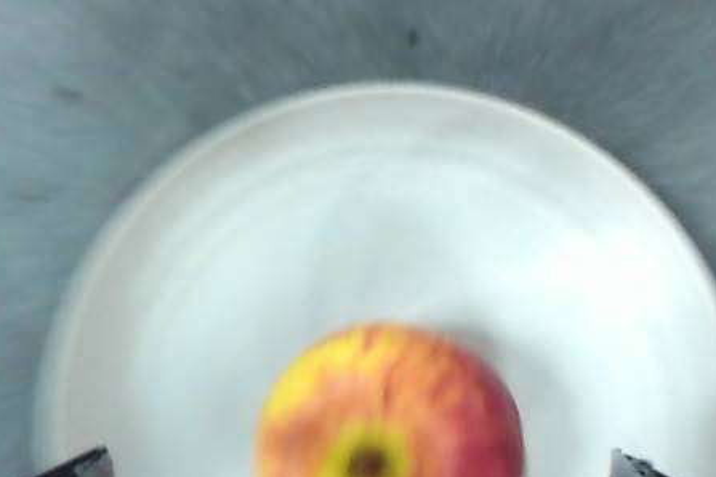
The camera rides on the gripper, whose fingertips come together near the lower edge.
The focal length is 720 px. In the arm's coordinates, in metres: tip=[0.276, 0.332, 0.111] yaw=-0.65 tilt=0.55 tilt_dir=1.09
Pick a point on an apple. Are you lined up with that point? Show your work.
Apple: pixel (390, 452)
Going straight down, the gripper lands at: (390, 465)
Gap right in the image ≈ 0.000 m
Gap up in the image ≈ 0.002 m
Image right, in the arm's axes = (cos(yaw), sin(yaw)) = (cos(-0.65), sin(-0.65)) = (0.796, -0.605)
Image up, in the arm's axes = (-sin(yaw), cos(yaw)) = (0.605, 0.796)
Move = gap right × image right + gap up × image up = 0.000 × (0.796, -0.605) + 0.002 × (0.605, 0.796) = (0.001, 0.002) m
Target = tip + move = (0.276, 0.332) + (0.001, 0.002) = (0.277, 0.334) m
Length of the move = √(0.001² + 0.002²) = 0.002 m
Lined up (within 0.02 m)? 0.002 < 0.02, so yes
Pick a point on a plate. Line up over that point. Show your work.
Plate: pixel (542, 236)
Going straight down, the gripper lands at: (390, 465)
Gap right in the image ≈ 0.043 m
Gap up in the image ≈ 0.069 m
Image right, in the arm's axes = (cos(yaw), sin(yaw)) = (cos(-0.65), sin(-0.65)) = (0.796, -0.605)
Image up, in the arm's axes = (-sin(yaw), cos(yaw)) = (0.605, 0.796)
Move = gap right × image right + gap up × image up = 0.043 × (0.796, -0.605) + 0.069 × (0.605, 0.796) = (0.076, 0.029) m
Target = tip + move = (0.276, 0.332) + (0.076, 0.029) = (0.352, 0.361) m
Length of the move = √(0.076² + 0.029²) = 0.081 m
Lined up already (within 0.02 m)? 0.081 ≥ 0.02, so no
